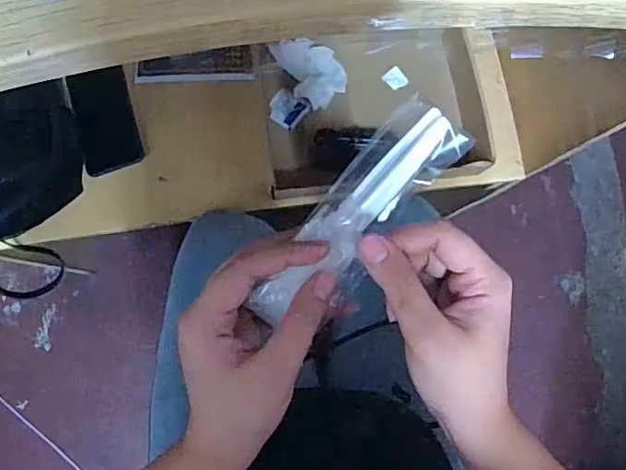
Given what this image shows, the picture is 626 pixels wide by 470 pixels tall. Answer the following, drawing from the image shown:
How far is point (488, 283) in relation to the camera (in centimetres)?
28.9

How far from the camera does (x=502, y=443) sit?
287 mm

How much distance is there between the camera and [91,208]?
2.170 ft

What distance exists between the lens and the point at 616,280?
1.275m

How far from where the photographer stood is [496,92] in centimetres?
72.8

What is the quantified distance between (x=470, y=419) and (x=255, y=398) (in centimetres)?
11.5

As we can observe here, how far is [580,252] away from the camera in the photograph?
1295mm

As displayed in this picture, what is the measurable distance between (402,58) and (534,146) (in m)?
0.208

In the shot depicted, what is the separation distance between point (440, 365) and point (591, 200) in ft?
4.076

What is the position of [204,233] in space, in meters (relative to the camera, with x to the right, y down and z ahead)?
(-0.129, -0.002, 0.666)

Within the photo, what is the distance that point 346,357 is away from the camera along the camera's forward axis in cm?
58.9

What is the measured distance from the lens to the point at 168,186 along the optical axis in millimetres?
672

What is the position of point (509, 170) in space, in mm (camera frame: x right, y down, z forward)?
(266, -88, 729)

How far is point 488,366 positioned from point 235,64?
1.828ft

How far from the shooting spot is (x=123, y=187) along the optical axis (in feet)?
2.193

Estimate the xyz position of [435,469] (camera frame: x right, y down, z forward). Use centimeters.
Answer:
(9.9, 18.4, 41.4)
